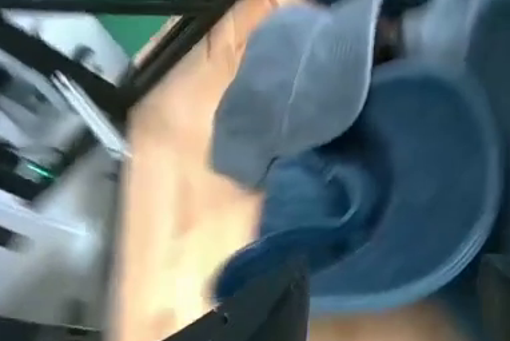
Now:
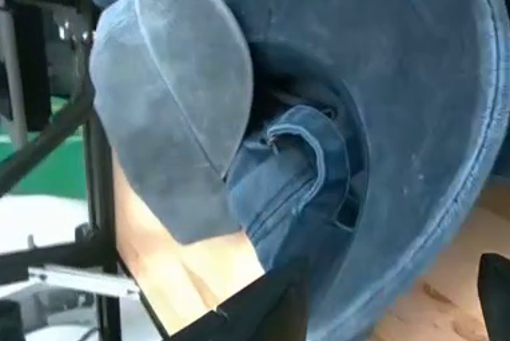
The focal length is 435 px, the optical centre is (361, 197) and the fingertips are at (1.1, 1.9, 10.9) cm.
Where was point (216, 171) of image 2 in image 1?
[275, 148]
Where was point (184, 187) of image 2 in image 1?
[246, 138]
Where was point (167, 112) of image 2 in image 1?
[280, 93]
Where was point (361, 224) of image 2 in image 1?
[347, 260]
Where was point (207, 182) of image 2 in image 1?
[263, 148]
